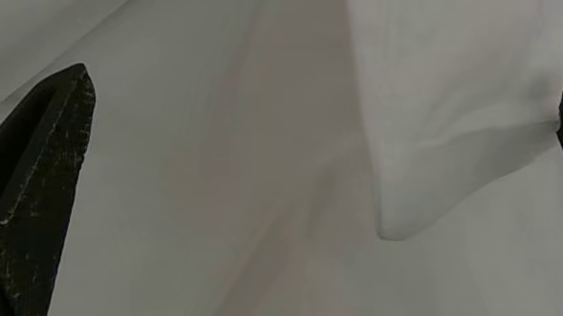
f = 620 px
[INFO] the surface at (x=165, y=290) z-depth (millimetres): 186
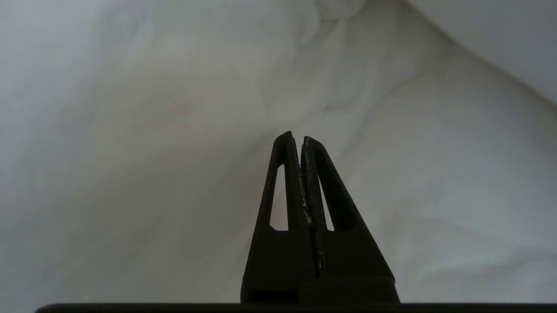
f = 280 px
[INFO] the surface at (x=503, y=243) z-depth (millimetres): 168
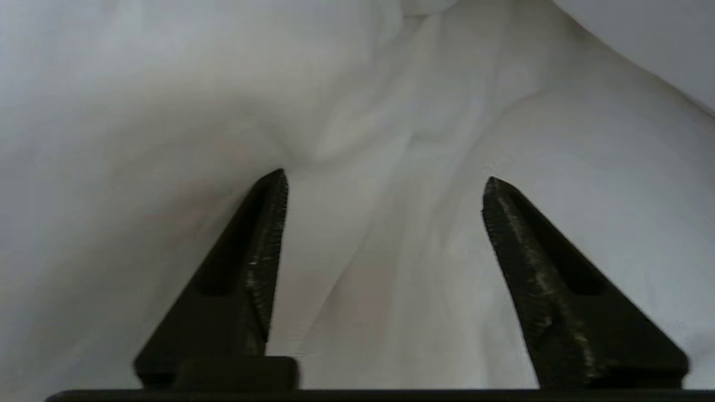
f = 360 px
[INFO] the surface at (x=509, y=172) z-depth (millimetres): 172
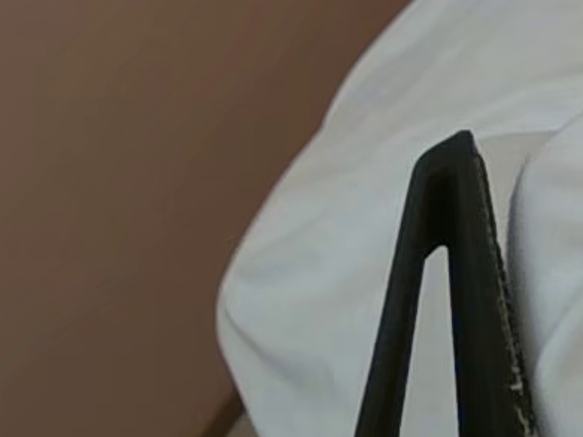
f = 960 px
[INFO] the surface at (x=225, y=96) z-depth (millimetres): 1740
